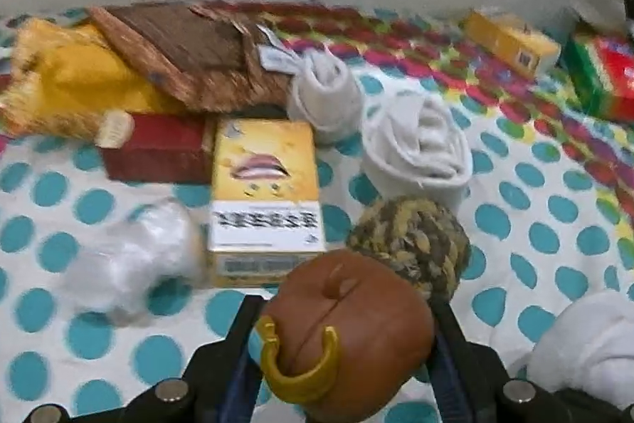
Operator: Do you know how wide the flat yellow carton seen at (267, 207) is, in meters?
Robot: I'd put it at 0.051 meters.
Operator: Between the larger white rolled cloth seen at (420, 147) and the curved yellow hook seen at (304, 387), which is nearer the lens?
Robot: The curved yellow hook sits closer.
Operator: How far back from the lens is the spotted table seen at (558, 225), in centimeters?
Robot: Its depth is about 26.4 centimeters.
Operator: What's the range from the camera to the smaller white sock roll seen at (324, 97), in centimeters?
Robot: Roughly 22.2 centimeters from the viewpoint.
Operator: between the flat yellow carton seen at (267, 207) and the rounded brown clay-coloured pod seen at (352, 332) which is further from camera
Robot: Probably the flat yellow carton.
